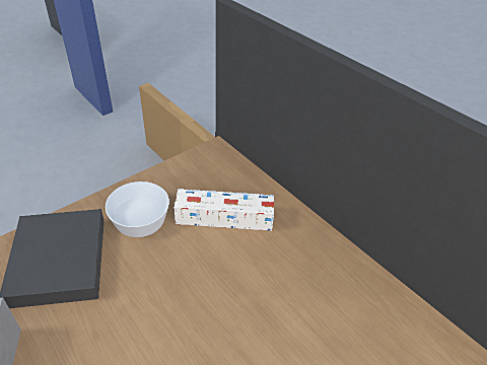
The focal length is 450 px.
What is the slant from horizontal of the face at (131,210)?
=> 0°.
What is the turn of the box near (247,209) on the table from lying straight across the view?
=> 3°.
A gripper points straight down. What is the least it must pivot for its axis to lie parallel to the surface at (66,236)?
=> 90°.
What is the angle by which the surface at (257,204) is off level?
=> 0°.
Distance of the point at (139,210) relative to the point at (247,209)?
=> 0.185 meters.
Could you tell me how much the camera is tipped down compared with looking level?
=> 43°.
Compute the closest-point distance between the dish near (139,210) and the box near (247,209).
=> 0.011 meters.
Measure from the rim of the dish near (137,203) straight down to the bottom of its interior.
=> 0.029 meters.
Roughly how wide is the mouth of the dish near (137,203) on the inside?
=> 0.100 meters.
